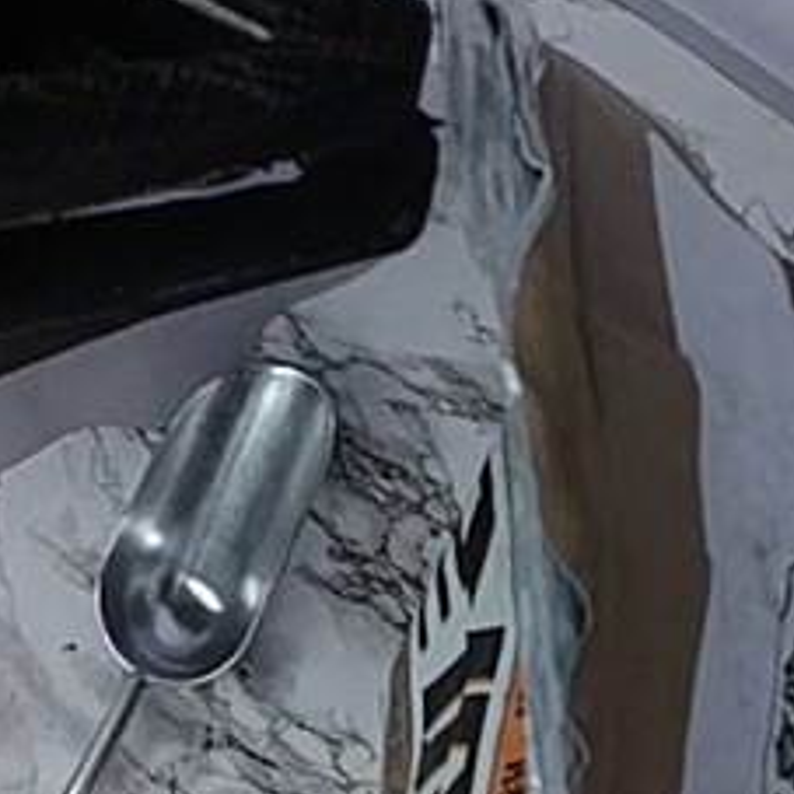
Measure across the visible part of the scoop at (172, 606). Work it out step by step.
Physical size ≈ 5.8 cm
Edge pixels: (103, 575), (250, 641)
Apparent size = √((250 − 103)² + (641 − 575)²) = 161 px
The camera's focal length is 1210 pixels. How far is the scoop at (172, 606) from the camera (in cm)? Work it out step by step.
Depth = focal length × physical size ÷ apparent size = 1210 × 5.8 ÷ 161 = 43.6 cm
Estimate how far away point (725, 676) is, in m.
0.134
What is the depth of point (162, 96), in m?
0.104
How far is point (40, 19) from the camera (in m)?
0.129
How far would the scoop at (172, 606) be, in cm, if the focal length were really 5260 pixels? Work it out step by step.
Depth = focal length × physical size ÷ apparent size = 5260 × 5.8 ÷ 161 = 189.5 cm
